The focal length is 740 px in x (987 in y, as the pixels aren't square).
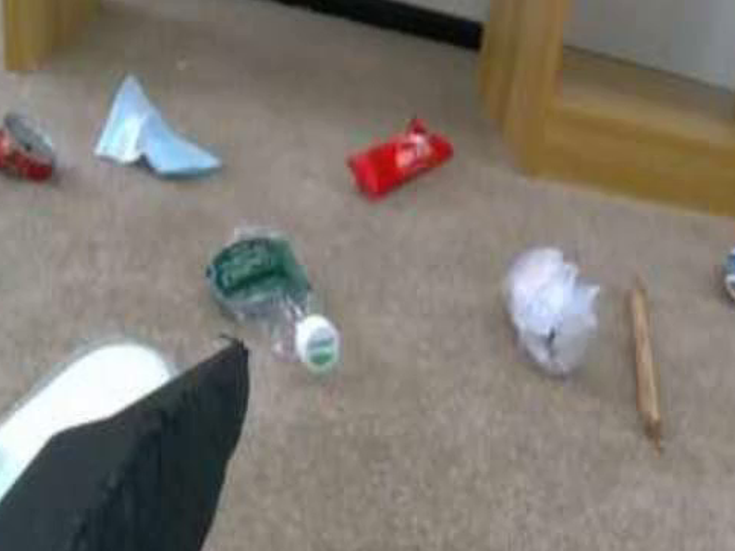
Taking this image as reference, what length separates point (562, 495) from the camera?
535 millimetres

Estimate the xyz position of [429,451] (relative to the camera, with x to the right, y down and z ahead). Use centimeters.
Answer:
(4.9, 10.2, 55.4)

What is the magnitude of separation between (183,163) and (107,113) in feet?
0.541

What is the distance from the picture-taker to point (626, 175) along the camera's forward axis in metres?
1.085

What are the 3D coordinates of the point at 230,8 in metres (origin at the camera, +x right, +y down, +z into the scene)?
(-0.249, -0.375, 1.475)

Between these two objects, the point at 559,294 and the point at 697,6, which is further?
the point at 697,6

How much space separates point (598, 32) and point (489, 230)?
944 millimetres

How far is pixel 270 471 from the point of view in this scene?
0.512m

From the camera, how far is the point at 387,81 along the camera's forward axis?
1320 mm

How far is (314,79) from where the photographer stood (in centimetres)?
123.3

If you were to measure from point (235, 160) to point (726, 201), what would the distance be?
2.485 feet

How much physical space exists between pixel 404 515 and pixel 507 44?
86.3 cm

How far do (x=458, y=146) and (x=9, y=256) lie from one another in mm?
647

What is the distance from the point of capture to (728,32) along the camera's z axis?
1.675 m

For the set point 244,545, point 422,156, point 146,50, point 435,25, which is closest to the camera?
point 244,545

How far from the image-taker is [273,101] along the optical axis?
3.652 ft

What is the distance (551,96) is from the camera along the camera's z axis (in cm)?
105.2

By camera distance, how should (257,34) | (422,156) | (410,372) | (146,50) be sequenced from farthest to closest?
1. (257,34)
2. (146,50)
3. (422,156)
4. (410,372)

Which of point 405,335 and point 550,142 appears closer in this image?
point 405,335

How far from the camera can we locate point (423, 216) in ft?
2.941

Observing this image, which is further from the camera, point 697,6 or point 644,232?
point 697,6

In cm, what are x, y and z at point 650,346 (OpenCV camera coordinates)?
(30.3, 5.5, 74.0)

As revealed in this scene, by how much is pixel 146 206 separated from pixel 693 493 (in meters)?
0.570
